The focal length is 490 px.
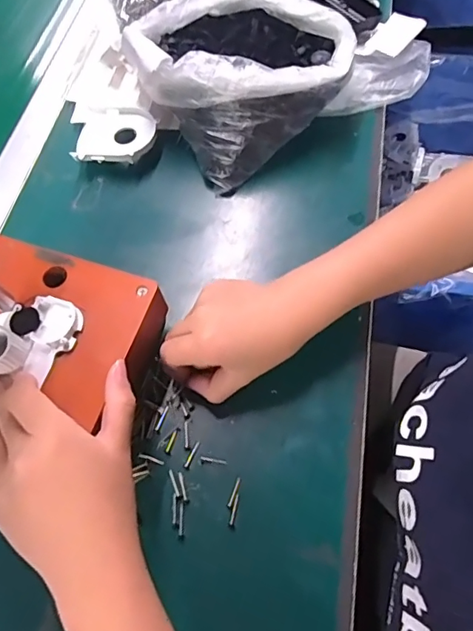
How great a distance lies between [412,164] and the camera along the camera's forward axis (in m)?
0.83

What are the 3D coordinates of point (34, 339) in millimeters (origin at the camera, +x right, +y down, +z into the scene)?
(-136, 15, 329)

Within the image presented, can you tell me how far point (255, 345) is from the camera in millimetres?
332

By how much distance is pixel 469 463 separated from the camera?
26.4 centimetres

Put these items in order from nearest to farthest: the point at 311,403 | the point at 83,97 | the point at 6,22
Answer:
1. the point at 311,403
2. the point at 83,97
3. the point at 6,22

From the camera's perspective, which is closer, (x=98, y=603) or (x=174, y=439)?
(x=98, y=603)

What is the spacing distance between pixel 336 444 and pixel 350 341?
0.255 feet

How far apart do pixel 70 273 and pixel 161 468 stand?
0.16m

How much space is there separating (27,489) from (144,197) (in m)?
0.28

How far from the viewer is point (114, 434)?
299 mm

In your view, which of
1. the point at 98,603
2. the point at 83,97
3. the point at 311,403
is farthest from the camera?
the point at 83,97

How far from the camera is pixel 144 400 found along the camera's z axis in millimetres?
384

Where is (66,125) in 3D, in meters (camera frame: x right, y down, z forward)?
(-0.181, -0.202, 0.493)

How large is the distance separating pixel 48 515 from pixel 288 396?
0.606ft

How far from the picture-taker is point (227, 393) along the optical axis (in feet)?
1.19

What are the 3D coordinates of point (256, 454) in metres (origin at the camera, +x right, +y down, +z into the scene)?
(0.014, 0.099, 0.367)

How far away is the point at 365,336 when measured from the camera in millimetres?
388

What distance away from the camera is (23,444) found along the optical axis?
27.3 centimetres

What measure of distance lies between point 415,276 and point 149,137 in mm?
282

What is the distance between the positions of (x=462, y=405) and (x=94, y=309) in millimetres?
242

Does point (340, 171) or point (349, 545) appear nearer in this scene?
point (349, 545)

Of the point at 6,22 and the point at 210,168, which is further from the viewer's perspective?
the point at 6,22

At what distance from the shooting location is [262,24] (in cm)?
47.7
